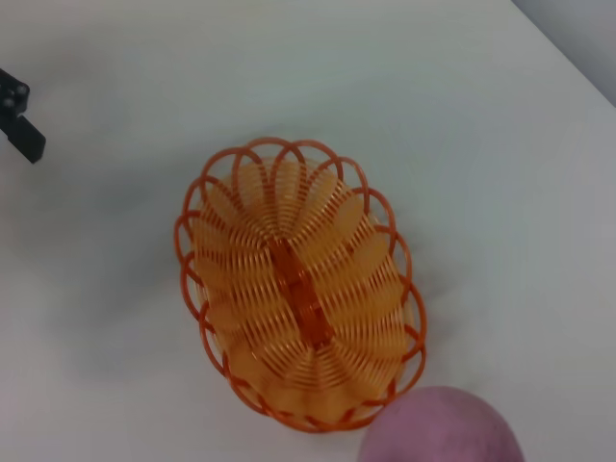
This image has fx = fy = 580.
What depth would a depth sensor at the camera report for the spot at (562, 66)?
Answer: 17.8 in
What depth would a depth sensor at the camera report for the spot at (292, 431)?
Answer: 12.8 in
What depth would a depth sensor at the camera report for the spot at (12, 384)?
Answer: 13.2 in
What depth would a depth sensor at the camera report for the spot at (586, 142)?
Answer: 16.4 in
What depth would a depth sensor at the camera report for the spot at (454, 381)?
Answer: 13.3 in
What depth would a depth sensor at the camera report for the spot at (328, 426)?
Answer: 11.4 in
